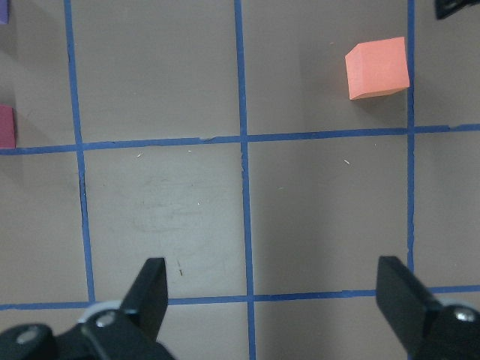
Suppose a light puff of air blows the orange block at pixel (x=377, y=71) slightly toward the camera's right. Do the orange block at pixel (x=377, y=71) and the purple block at pixel (x=4, y=22) end up further apart or closer together? Answer: Further apart.
To push the orange block at pixel (x=377, y=71) away from the purple block at pixel (x=4, y=22), which side of the orange block at pixel (x=377, y=71) does my hand go on, right or left, from the camera's view? Answer: Left.
